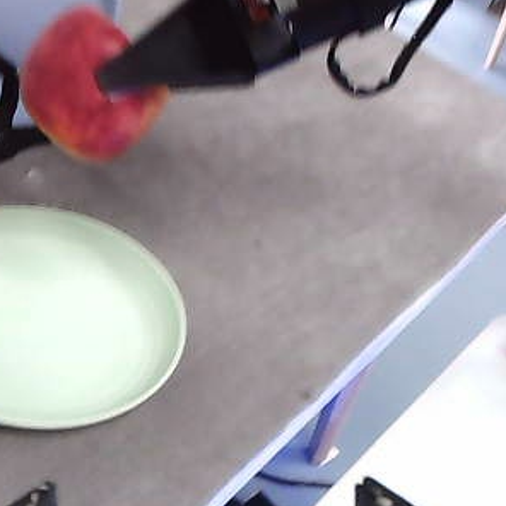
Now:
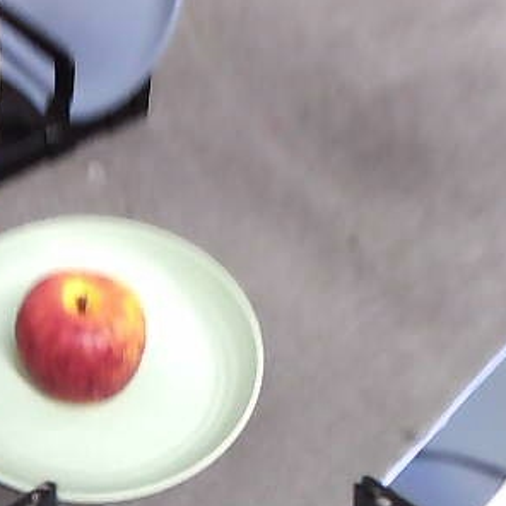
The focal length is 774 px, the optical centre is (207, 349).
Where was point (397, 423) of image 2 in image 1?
[296, 385]
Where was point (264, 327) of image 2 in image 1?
[184, 306]
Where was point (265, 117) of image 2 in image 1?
[183, 141]
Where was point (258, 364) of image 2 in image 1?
[181, 334]
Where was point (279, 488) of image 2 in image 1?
[199, 430]
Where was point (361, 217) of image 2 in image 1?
[265, 225]
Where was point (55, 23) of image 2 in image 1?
[4, 45]
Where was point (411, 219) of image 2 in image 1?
[305, 229]
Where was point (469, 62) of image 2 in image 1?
[351, 112]
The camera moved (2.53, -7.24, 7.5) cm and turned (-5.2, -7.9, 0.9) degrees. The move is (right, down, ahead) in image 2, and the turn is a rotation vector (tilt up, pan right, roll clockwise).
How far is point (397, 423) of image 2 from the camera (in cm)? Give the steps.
In image 1: (296, 385)
Lens distortion: small
Without the rotation = (296, 385) rotated by (5.2, 7.9, -0.9) degrees = (407, 312)
Shift in y = 312 - 423 = -111 px
Pixels from centre = 312 - 349 = -37 px
Depth = (focal length × move down - pixels from centre × move ahead) / shift = (774 × (-7.24) - (-37) × 7.5) / (-111) = (-5603.76 - (-277.5)) / (-111) = -5326.26 / (-111) = 48.0 cm
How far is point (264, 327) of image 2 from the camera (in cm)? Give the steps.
In image 1: (184, 306)
Lens distortion: small
Without the rotation = (184, 306) rotated by (5.2, 7.9, -0.9) degrees = (290, 234)
Shift in y = 234 - 327 = -93 px
Pixels from centre = 234 - 349 = -115 px
Depth = (focal length × move down - pixels from centre × move ahead) / shift = (774 × (-7.24) - (-115) × 7.5) / (-93) = (-5603.76 - (-862.5)) / (-93) = -4741.26 / (-93) = 51.0 cm
